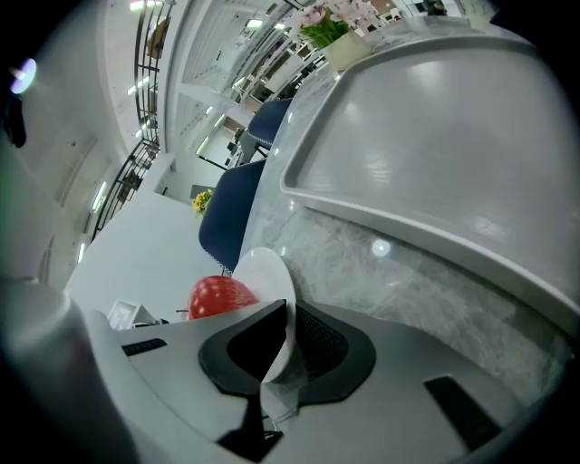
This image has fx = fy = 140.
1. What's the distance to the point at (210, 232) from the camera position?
approx. 35.2 centimeters
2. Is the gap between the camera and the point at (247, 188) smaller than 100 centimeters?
yes
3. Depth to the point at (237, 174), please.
approx. 41.5 centimeters
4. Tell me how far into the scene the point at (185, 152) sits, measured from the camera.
approx. 404.9 centimeters
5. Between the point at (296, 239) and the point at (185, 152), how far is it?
approx. 651.1 centimeters
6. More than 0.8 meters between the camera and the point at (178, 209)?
yes
